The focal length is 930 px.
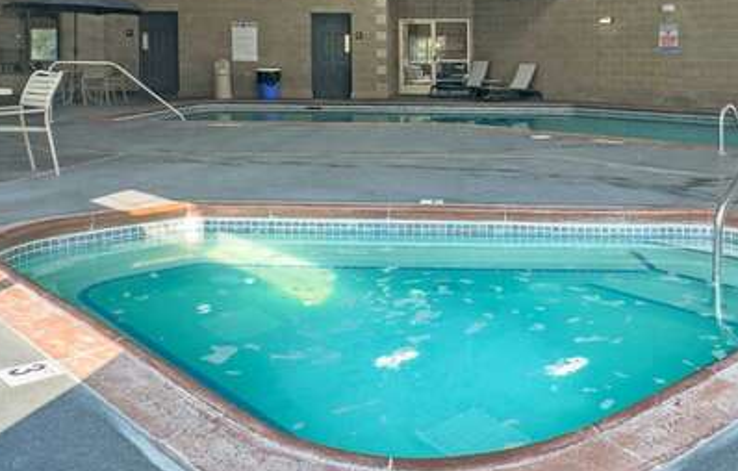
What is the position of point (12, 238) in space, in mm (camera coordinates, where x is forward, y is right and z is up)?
(4754, -1747, -7)

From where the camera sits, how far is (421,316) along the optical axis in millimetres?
4256

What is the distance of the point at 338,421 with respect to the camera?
315cm

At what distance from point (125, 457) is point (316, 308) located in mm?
2179

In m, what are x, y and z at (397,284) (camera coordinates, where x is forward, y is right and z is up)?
(4.69, 0.15, -0.25)

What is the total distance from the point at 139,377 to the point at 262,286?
204cm

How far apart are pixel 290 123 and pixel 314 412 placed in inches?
358

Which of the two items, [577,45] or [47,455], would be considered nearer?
[47,455]

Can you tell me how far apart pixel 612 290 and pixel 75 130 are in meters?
8.04

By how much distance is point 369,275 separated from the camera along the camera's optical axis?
4827mm

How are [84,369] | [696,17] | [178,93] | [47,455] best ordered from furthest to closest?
[178,93]
[696,17]
[84,369]
[47,455]

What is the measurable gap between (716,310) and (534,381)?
1.21 meters

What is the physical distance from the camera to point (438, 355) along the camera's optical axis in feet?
12.4

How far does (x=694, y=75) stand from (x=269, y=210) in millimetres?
11642

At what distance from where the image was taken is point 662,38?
15.4 metres

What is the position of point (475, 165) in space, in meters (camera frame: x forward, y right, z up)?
(7.50, 0.87, 0.57)

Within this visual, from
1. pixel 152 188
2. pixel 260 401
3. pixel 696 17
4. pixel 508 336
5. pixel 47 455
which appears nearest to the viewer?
pixel 47 455

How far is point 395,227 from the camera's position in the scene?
5.32 m

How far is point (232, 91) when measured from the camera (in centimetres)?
1819

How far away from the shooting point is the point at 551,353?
3757 mm

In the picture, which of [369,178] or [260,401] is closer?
[260,401]

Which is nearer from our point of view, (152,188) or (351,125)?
(152,188)

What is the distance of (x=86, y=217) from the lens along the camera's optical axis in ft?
17.2
